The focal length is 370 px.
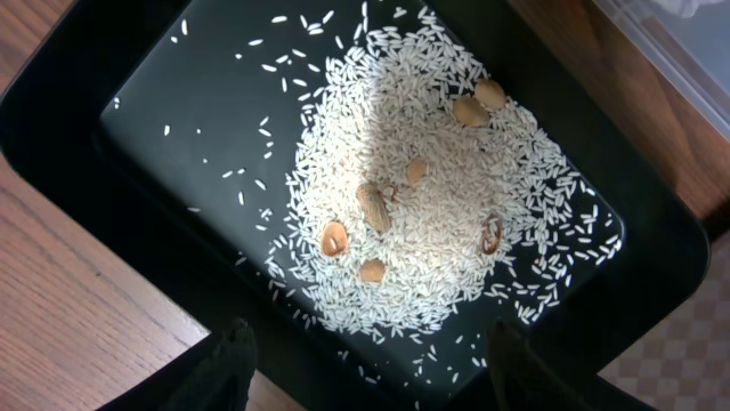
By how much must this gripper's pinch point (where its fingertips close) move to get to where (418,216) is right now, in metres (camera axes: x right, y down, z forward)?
(0.027, -0.029, 0.099)

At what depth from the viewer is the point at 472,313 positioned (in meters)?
0.210

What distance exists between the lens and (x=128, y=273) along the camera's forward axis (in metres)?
0.205

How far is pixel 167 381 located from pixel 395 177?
5.69 inches

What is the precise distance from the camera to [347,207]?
194mm

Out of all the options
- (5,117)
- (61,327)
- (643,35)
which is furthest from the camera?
(61,327)

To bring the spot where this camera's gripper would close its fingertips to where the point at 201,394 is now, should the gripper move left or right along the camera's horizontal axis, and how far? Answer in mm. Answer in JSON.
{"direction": "left", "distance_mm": 30}

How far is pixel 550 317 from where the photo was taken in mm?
209

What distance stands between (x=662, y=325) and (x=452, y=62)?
19.3 cm

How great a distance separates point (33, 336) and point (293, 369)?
0.520 ft

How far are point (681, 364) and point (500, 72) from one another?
20.4 centimetres

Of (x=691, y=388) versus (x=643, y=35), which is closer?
(x=643, y=35)

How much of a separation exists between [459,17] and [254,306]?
17.8 cm

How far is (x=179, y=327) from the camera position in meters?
0.212

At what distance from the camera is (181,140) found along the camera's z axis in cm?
18.9

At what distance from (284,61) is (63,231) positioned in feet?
0.498

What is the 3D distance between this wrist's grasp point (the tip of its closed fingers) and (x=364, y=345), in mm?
127

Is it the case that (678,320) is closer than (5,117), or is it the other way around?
(5,117)

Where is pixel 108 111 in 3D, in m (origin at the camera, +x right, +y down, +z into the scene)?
(-0.131, -0.048, 0.186)

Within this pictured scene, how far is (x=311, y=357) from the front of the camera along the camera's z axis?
0.664ft

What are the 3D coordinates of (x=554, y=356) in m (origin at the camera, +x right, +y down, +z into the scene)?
(0.036, 0.029, 0.070)

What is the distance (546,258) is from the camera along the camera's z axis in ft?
0.668

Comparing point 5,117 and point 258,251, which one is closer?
point 5,117

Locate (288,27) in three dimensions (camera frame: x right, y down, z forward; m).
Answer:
(-0.039, -0.086, 0.179)

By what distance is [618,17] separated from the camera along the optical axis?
0.179m

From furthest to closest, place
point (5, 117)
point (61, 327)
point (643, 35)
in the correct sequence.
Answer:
point (61, 327)
point (643, 35)
point (5, 117)

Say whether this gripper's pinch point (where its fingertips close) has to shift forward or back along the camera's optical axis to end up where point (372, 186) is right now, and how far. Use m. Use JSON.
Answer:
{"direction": "forward", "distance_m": 0.096}
